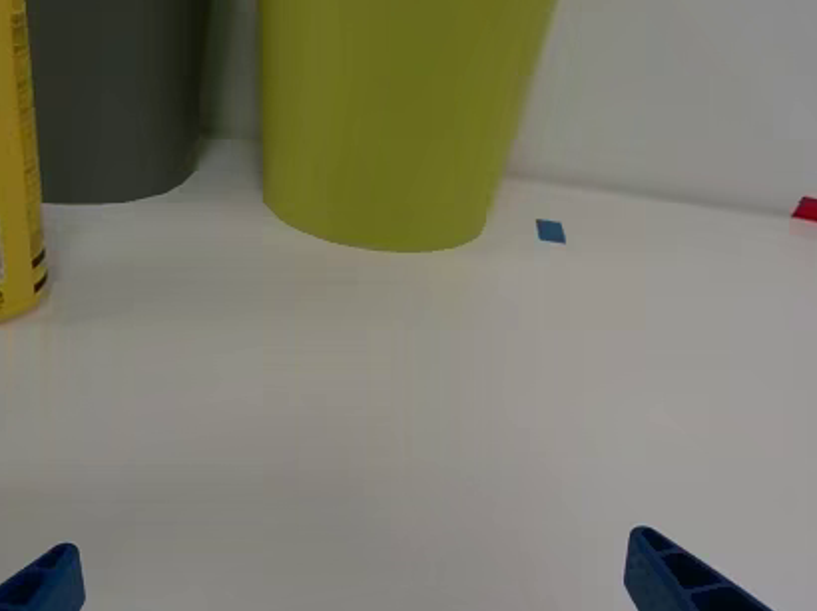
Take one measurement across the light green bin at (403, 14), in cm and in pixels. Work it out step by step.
Physical span ≈ 16.5 cm
Opposite edges: (259, 12), (537, 56)
Span in pixels = sqrt((537 - 259)^2 + (56 - 12)^2) = 281 px
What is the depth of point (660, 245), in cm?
55.6
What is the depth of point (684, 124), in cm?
61.2
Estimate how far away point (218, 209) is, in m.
0.516
